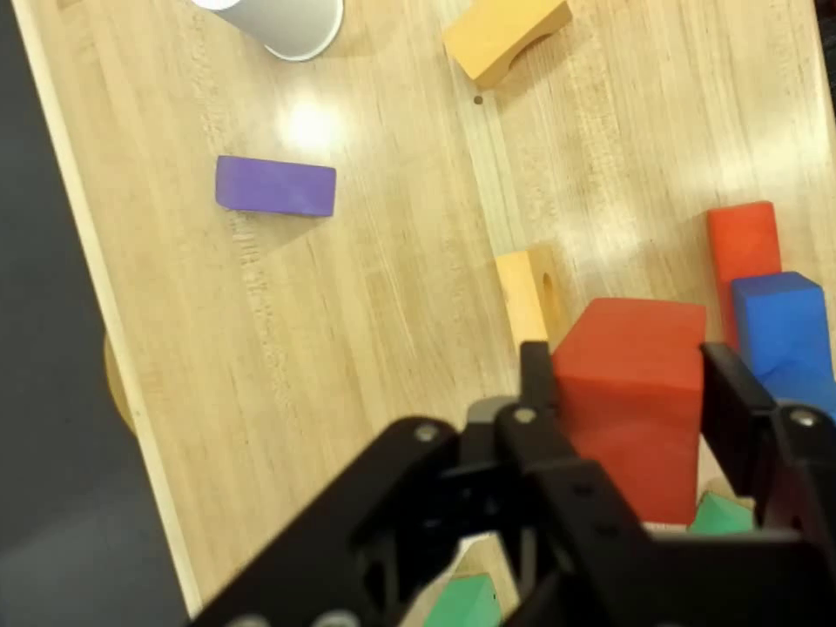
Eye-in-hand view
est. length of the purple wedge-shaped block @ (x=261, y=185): 0.085 m
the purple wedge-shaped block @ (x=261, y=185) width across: 0.037 m
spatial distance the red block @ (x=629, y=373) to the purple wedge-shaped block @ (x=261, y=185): 0.384 m
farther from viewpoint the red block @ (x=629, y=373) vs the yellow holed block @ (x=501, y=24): the yellow holed block
